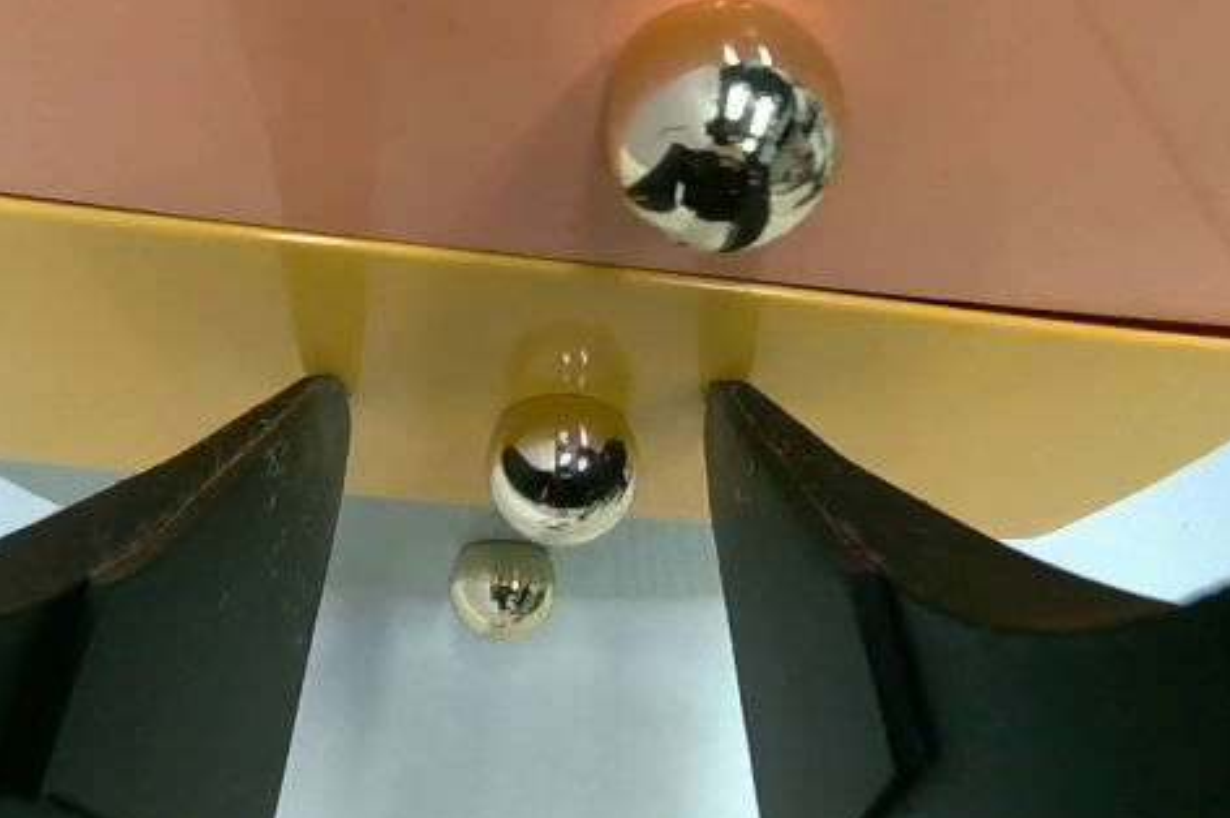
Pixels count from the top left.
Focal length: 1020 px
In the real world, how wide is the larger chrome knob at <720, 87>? ~2.3 cm
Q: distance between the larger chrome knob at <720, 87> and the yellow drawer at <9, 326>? ~11.1 cm
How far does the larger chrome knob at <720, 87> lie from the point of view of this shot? ~9.8 cm
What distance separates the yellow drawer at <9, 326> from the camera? ~14.8 cm
